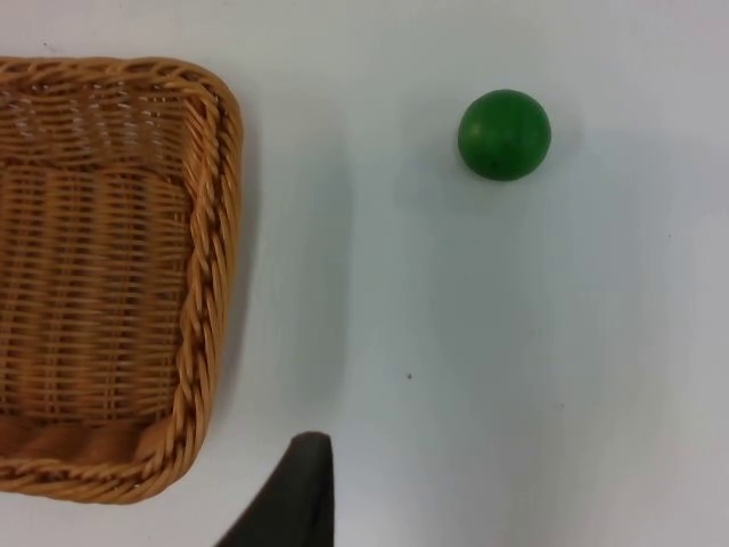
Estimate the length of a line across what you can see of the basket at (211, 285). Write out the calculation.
Physical size ≈ 19.6 cm
Opposite edges: (121, 59), (121, 504)
Apparent size = 504 − 59 = 445 px
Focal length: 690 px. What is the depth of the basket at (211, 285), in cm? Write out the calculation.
Distance = focal length × physical size / apparent size = 690 × 19.6 / 445 = 30.4 cm
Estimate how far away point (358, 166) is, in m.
0.366
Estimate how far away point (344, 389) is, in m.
0.339
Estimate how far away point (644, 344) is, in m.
0.338
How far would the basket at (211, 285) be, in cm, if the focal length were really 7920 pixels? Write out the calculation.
Distance = focal length × physical size / apparent size = 7920 × 19.6 / 445 = 348.8 cm
